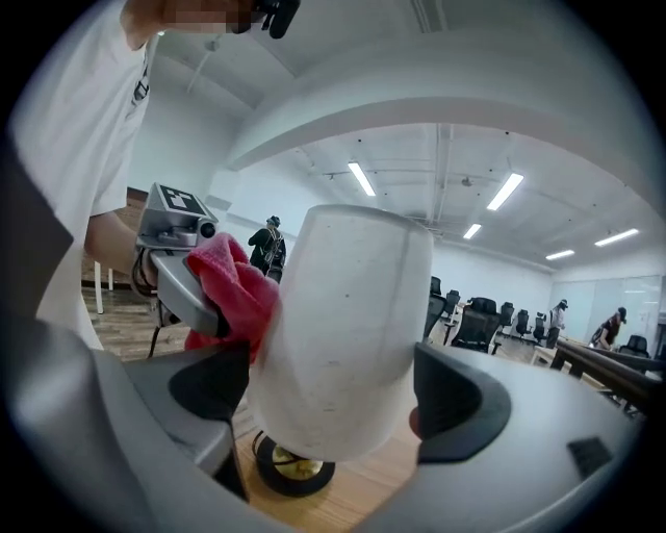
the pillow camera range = pillow not visible
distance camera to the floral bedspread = not found
the spot at (x=434, y=297)-the spot at (x=376, y=265) closer to camera = the spot at (x=376, y=265)
